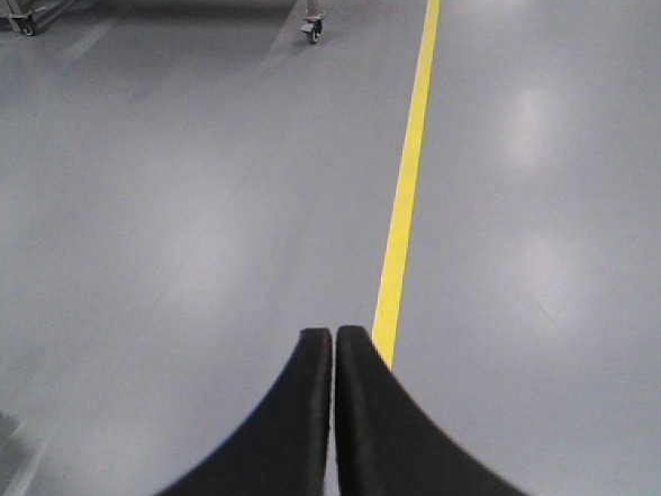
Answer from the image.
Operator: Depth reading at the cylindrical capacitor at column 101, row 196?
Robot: No cylindrical capacitor in view, so I can't say.
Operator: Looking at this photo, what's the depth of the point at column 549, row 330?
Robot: Around 1.28 m.
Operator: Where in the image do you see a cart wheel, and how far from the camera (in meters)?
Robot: column 310, row 28, 2.27 m
